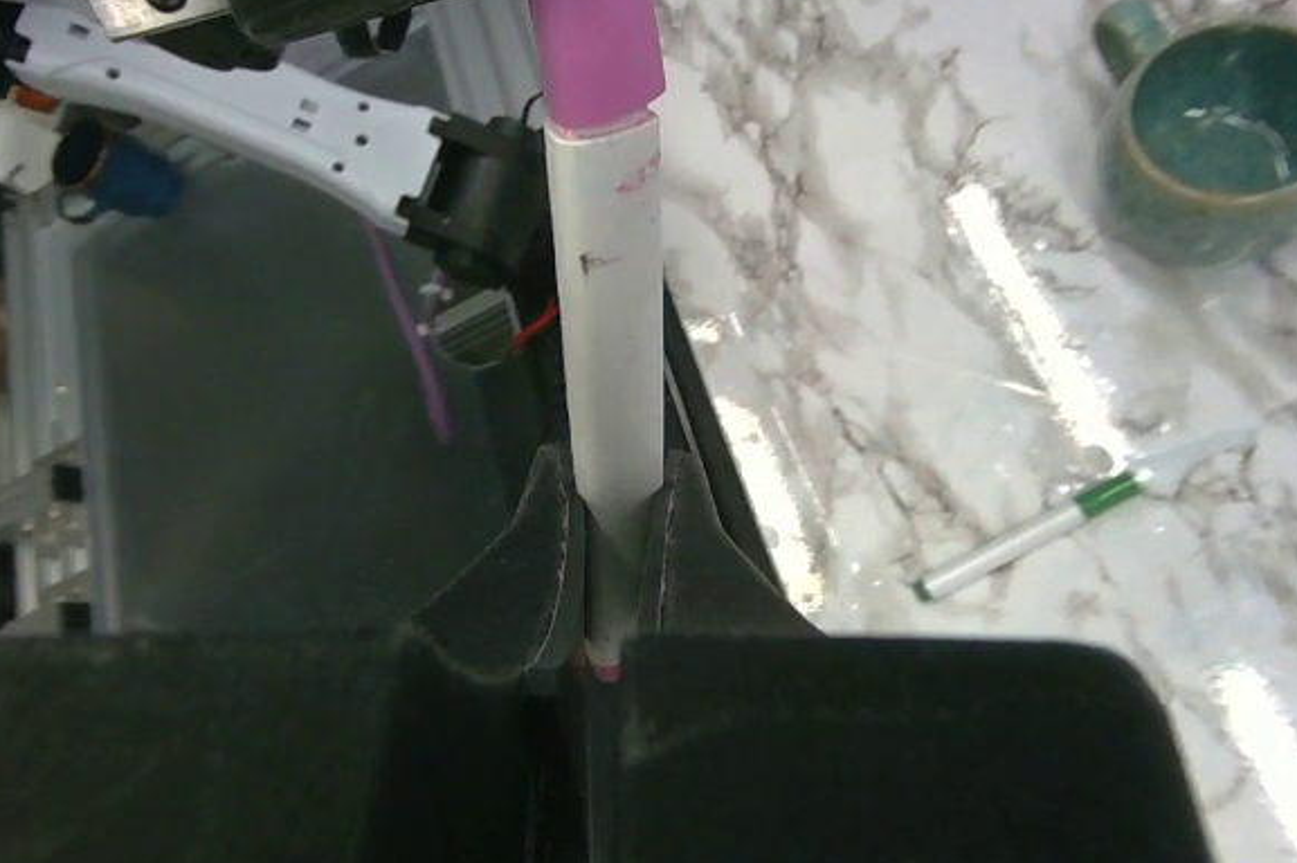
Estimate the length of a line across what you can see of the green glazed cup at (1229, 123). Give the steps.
Actual span ≈ 11.0 cm
Endpoints: (1229, 21), (1229, 261)
Apparent span = 261 - 21 = 240 px
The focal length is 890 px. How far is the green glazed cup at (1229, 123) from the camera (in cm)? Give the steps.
Distance = focal length · actual span / apparent span = 890 · 11.0 / 240 = 40.8 cm
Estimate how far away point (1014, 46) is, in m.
0.52
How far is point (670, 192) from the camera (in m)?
0.58
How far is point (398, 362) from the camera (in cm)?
63.4
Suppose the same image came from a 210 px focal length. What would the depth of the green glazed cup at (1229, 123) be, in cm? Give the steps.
Distance = focal length · actual span / apparent span = 210 · 11.0 / 240 = 9.6 cm
